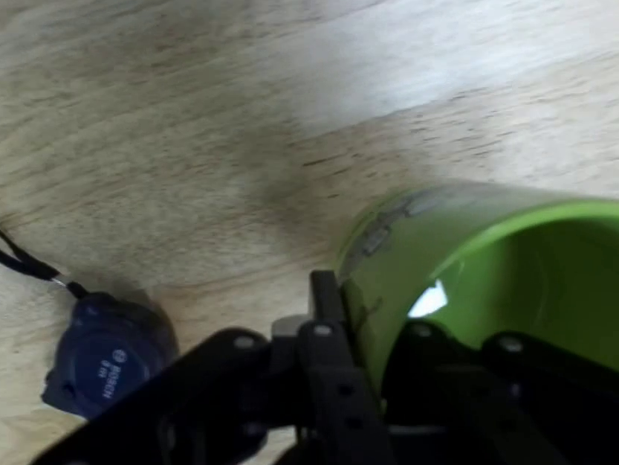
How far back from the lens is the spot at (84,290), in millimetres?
270 millimetres.

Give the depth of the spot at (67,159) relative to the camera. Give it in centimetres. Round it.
28 centimetres.

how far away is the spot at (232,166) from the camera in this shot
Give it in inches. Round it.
11 inches.

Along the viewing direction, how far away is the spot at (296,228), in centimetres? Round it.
28 centimetres.

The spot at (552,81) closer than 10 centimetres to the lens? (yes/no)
No.

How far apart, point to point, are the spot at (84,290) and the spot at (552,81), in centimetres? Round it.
25 centimetres.

